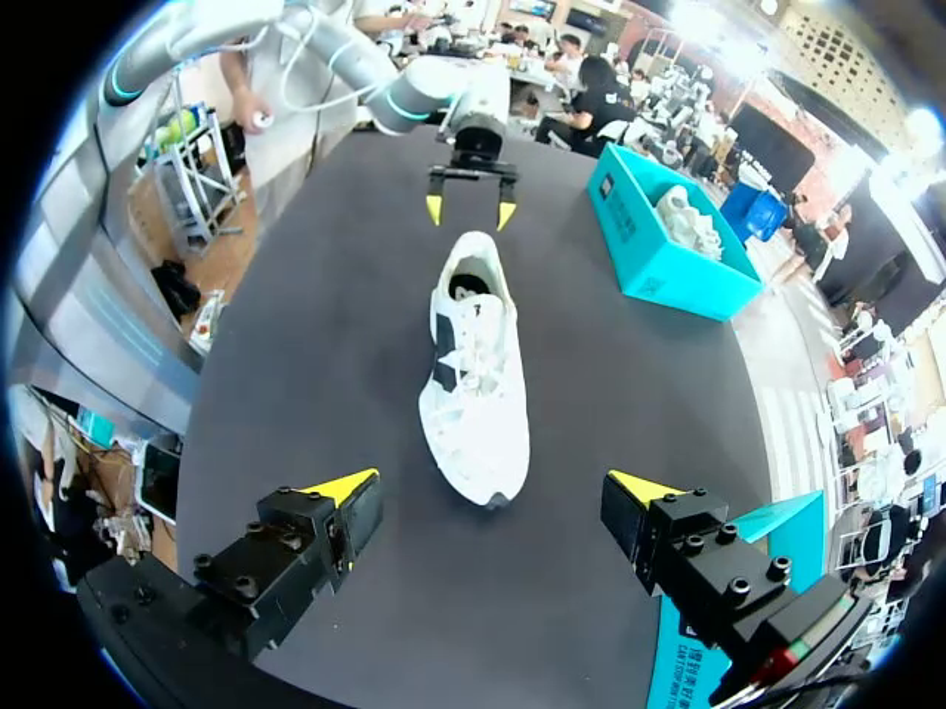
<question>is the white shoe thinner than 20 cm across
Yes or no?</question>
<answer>Yes</answer>
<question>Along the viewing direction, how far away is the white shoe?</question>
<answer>29.0 cm</answer>
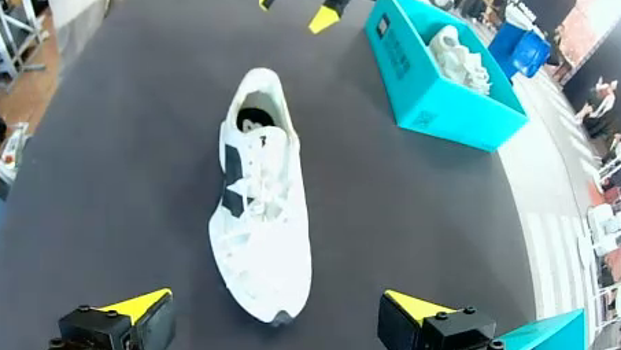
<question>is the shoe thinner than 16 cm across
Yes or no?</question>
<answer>Yes</answer>
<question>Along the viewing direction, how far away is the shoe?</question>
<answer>29.1 cm</answer>
